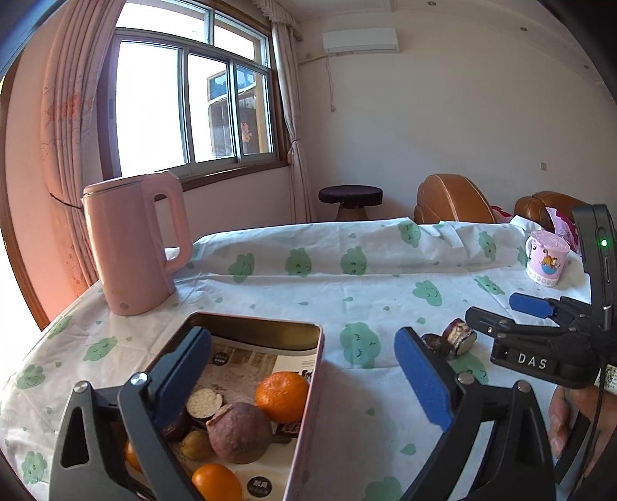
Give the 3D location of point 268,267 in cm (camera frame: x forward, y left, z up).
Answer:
(40.1, 5.8, -0.7)

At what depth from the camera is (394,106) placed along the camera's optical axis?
6.182ft

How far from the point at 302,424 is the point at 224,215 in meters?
1.562

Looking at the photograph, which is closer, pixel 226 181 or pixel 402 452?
pixel 402 452

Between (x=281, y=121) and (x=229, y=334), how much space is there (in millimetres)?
2345

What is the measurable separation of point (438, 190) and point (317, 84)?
1.801 metres

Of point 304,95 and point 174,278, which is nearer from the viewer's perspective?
point 174,278

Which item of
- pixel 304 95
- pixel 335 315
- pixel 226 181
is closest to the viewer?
pixel 335 315

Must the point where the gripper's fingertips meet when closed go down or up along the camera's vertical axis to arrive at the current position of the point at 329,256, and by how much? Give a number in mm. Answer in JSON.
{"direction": "up", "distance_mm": 46}

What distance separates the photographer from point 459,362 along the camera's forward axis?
0.642ft

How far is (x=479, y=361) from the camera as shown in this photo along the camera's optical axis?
187mm

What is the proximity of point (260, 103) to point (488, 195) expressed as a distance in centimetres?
256.2

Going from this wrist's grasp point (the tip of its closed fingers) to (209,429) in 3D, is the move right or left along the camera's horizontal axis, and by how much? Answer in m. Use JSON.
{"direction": "left", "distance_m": 0.063}

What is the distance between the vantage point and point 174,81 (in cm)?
98.3

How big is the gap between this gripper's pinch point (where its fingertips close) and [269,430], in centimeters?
8.5

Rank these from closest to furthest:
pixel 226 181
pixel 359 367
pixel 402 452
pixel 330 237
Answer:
pixel 402 452 → pixel 359 367 → pixel 330 237 → pixel 226 181

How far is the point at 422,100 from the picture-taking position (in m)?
1.740

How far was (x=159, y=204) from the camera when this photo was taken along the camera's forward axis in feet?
3.396

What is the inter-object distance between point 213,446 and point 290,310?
205mm

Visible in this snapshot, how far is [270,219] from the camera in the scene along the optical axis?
2.087m

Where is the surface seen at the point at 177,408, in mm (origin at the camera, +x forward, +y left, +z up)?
(69, 48, -56)

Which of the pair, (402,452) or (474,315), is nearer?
(402,452)

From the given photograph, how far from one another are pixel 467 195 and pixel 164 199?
1.698m

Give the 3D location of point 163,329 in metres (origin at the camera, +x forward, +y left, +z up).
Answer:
(0.282, 0.195, -0.092)

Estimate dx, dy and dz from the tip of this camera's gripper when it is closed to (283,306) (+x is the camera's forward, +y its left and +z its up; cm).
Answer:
(18.5, 2.5, -2.3)

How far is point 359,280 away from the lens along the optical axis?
361mm

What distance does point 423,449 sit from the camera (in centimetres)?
12.4
